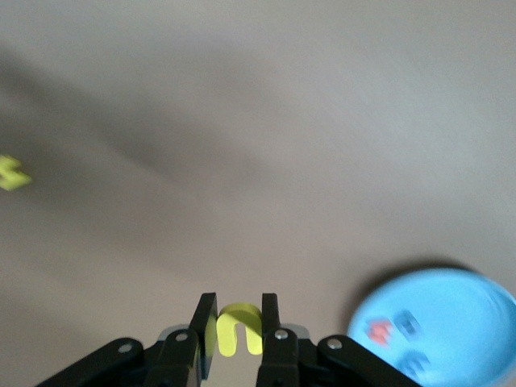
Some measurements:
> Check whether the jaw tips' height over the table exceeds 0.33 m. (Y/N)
N
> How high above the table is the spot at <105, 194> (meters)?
roughly 0.000 m
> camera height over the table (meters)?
roughly 0.323 m
